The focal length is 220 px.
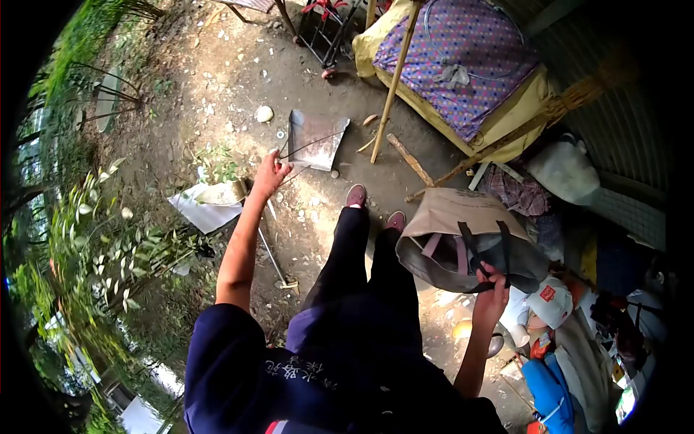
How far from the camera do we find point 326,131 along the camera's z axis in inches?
40.45

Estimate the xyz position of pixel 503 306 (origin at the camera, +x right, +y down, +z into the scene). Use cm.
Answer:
(32.2, 16.6, 34.3)

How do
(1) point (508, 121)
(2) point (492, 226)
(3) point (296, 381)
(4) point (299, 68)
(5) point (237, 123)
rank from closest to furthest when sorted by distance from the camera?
1. (3) point (296, 381)
2. (2) point (492, 226)
3. (1) point (508, 121)
4. (4) point (299, 68)
5. (5) point (237, 123)

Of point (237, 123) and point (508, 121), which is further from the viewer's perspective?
point (237, 123)

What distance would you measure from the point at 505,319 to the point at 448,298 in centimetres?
80.7

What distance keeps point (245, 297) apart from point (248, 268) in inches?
2.14

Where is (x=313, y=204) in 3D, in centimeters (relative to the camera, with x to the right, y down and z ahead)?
(-16.8, -11.3, 123.1)

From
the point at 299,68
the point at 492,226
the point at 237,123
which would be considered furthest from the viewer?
the point at 237,123

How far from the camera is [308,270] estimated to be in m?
1.361

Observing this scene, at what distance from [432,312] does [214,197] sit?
1.732 meters

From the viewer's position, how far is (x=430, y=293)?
1.537m

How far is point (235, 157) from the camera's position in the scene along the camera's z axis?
1.140 metres

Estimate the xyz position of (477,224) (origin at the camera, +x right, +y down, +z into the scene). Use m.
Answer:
(0.324, 0.000, 0.469)

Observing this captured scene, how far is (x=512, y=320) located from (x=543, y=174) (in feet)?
5.084

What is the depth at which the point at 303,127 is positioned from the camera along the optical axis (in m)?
1.035

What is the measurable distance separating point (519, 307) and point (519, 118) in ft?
5.958

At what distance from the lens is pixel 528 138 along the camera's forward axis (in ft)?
1.822

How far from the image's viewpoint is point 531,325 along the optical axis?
137.0 centimetres

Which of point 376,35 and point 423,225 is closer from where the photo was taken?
point 423,225

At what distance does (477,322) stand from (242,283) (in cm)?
45.7

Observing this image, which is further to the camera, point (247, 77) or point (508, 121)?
point (247, 77)

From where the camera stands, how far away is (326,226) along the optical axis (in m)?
1.255

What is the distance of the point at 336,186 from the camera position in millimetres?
1181
